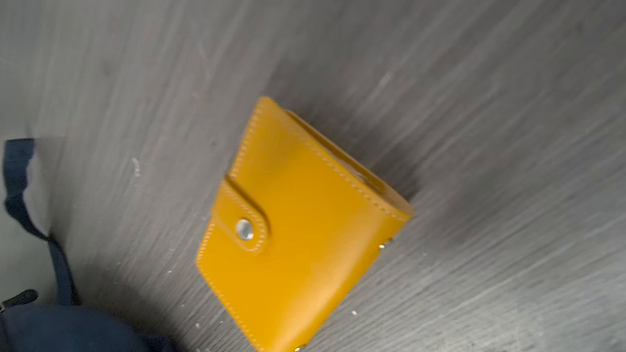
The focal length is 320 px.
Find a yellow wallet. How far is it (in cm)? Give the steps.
Position in the image: (305, 213)
Opposite edges: (220, 185), (349, 290)
Size in the image = sqrt((349 - 220)**2 + (290 - 185)**2) = 166 px
Real size ~ 7.8 cm
Depth = focal length * real size / size in the image = 320 * 7.8 / 166 = 15.0 cm
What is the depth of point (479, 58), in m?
0.11
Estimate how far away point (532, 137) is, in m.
0.10
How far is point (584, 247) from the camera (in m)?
0.11
